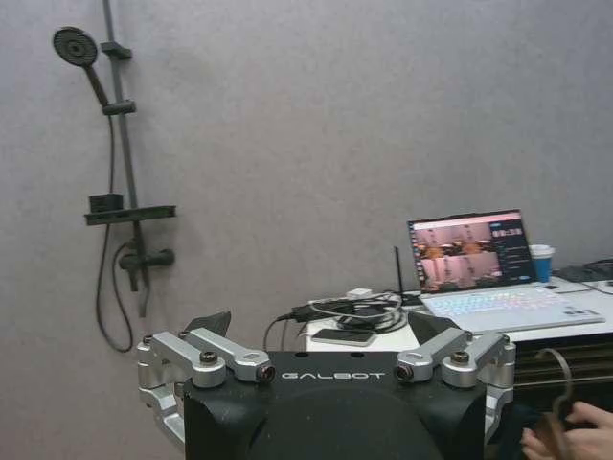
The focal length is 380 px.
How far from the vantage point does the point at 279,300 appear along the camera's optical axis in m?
1.375

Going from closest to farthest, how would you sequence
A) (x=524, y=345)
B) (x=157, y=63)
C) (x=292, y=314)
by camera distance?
1. (x=524, y=345)
2. (x=292, y=314)
3. (x=157, y=63)

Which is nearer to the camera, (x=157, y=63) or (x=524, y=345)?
(x=524, y=345)

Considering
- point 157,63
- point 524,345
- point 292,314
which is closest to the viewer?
point 524,345

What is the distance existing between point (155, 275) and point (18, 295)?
1.766ft

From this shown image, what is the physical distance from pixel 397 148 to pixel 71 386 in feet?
4.967

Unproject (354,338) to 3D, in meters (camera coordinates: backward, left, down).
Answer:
(-0.919, -0.130, 0.261)

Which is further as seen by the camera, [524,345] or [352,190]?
[352,190]

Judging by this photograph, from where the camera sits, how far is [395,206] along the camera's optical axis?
1332 mm

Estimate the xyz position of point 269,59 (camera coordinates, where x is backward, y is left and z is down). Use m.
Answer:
(-1.301, 0.112, -0.599)

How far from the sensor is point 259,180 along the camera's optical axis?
52.77 inches

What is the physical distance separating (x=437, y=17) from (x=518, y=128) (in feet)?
1.552

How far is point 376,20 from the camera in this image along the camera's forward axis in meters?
1.276

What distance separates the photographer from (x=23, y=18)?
131.7 cm

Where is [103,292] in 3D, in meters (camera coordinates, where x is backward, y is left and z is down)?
(-1.391, 0.738, 0.226)

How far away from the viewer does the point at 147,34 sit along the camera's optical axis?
1.308 m

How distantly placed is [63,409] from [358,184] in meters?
1.417

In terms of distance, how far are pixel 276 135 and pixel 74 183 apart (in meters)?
0.761

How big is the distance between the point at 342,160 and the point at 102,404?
1299 millimetres

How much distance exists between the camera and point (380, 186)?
132.7cm

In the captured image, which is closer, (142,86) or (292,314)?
(292,314)

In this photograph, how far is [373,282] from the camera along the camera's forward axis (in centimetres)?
135.8

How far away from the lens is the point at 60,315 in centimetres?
140.8
